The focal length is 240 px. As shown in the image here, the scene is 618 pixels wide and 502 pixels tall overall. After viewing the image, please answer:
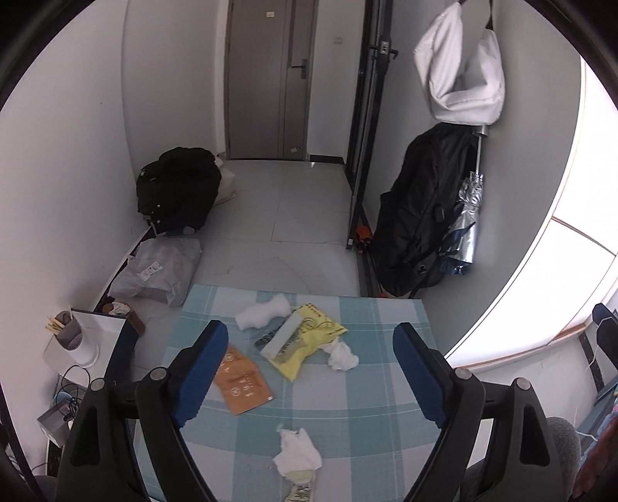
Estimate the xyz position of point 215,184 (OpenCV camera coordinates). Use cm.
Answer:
(-47.4, -40.5, 110.5)

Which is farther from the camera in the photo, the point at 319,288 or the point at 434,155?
the point at 319,288

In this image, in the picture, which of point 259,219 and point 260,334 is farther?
point 259,219

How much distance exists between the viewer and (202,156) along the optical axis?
41.22 inches

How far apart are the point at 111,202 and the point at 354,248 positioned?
1.224 m

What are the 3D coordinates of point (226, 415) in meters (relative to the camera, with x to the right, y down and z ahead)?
(-0.108, 0.202, 0.255)

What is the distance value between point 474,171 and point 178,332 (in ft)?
2.128

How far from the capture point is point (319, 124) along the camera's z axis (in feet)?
6.745

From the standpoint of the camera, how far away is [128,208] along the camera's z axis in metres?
0.912

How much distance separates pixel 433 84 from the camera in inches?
11.57

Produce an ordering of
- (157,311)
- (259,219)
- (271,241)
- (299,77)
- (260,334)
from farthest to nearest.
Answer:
(299,77), (259,219), (271,241), (157,311), (260,334)

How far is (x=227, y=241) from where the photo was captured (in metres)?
1.203

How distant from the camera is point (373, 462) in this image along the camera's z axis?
0.218 metres

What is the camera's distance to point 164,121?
1.088 m

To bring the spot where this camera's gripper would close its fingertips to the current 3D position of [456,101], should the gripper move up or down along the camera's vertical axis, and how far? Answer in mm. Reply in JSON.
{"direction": "up", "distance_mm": 324}

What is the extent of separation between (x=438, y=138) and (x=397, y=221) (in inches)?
8.41

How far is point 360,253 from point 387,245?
0.585m

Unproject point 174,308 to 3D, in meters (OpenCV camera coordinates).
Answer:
(-0.546, 0.183, 0.853)

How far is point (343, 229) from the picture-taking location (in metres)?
1.358

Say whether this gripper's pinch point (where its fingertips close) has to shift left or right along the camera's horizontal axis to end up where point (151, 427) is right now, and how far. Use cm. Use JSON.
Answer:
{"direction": "left", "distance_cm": 4.3}

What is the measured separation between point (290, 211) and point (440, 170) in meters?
1.160

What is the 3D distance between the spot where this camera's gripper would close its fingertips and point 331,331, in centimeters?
23.3

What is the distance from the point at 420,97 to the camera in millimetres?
598

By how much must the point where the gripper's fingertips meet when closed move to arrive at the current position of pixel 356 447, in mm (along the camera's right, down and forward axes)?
(63, 203, 105)

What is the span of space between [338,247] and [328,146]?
4.853ft

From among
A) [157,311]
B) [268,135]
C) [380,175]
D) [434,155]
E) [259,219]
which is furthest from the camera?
[268,135]
